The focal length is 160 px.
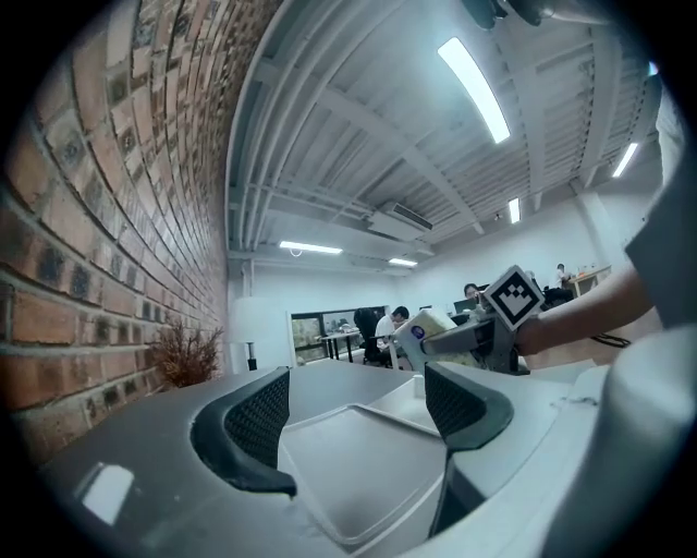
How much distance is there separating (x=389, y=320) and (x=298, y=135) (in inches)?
107.41

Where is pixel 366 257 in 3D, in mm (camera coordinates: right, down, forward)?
(414, -623, 4556)

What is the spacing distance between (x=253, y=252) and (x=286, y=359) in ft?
8.306

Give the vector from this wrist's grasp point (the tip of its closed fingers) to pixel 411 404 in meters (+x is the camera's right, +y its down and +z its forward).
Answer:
(0.130, 0.239, 0.205)

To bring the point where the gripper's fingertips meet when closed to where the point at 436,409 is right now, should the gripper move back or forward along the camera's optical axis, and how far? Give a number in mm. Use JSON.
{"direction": "back", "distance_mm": 45}

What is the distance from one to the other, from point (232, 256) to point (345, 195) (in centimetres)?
246.7

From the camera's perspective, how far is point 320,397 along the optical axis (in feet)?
1.570

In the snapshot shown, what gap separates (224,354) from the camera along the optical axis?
6.274ft

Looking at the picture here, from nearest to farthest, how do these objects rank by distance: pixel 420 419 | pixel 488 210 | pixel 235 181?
pixel 420 419, pixel 235 181, pixel 488 210

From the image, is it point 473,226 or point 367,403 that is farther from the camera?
point 473,226

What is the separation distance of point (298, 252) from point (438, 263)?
3724mm

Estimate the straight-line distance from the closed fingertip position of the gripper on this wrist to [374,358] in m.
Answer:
2.419

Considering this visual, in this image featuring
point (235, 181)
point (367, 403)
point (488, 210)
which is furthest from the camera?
point (488, 210)

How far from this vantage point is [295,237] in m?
3.421

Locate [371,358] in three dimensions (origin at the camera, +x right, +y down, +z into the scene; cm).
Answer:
(29.7, 115.5, 227.2)

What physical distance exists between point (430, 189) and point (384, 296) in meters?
3.504

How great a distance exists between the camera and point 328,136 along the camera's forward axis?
5.229 ft

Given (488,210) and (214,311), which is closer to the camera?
(214,311)

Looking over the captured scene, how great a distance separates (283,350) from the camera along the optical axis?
11.520ft

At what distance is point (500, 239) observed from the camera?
10.624ft

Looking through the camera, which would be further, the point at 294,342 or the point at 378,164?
the point at 294,342

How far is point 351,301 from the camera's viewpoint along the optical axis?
4695mm

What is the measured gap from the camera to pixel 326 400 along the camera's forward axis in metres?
0.448

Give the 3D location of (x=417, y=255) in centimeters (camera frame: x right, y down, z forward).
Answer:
(202.6, -74.9, 480.7)

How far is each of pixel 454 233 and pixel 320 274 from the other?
394.4 centimetres

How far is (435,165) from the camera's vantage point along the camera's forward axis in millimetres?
2065

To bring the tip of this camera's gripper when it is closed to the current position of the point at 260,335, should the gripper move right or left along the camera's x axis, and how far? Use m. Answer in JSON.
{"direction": "left", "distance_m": 0.328}
